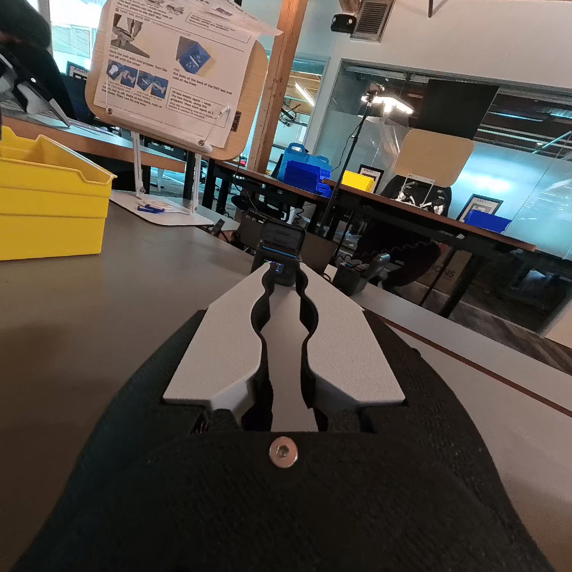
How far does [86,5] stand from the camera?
12.888 feet

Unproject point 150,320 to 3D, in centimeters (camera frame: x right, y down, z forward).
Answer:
(-13.3, 3.3, 23.5)

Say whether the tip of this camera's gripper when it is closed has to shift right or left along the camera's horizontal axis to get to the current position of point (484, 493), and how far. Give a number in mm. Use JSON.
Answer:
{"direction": "right", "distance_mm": 39}

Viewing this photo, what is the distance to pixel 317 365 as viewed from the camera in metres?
0.073

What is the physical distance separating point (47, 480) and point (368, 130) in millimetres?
4196

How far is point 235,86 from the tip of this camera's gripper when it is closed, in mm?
510

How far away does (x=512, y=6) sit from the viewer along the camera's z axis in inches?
96.87

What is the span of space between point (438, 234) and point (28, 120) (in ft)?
5.561

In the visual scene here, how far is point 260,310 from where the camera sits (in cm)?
10.1

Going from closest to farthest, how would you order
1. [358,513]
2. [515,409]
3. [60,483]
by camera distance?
[358,513]
[60,483]
[515,409]

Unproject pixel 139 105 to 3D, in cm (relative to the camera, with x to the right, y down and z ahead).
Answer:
(-29.6, -36.7, 48.7)

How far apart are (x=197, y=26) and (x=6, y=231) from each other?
51.3 centimetres

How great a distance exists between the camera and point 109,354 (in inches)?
7.35

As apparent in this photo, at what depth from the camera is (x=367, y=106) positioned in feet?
4.474

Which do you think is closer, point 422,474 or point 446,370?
point 422,474

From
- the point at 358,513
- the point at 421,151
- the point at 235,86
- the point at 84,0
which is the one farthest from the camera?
the point at 84,0

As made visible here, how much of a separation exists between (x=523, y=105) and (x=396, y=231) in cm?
282.9

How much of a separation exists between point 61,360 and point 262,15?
204.67 inches

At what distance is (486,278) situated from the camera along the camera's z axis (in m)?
3.275

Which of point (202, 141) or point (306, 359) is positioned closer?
point (306, 359)

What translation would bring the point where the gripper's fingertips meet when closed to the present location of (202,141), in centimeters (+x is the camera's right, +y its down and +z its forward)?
(-16.6, -27.3, 32.4)

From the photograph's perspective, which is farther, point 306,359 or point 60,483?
point 60,483

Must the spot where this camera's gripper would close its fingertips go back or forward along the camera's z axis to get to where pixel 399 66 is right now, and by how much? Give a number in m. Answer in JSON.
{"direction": "forward", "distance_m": 2.835}

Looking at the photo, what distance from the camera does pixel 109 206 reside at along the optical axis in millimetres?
485

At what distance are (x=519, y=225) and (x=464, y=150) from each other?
8.354 feet

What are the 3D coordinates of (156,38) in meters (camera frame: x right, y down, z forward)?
(-0.252, -0.482, 0.467)

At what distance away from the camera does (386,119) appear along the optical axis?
1364 mm
